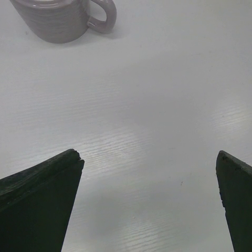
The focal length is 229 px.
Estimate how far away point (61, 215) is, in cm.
11.8
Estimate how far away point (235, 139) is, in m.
0.349
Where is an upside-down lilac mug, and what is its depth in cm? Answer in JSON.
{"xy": [63, 18], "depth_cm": 27.8}
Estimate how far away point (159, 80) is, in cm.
34.7
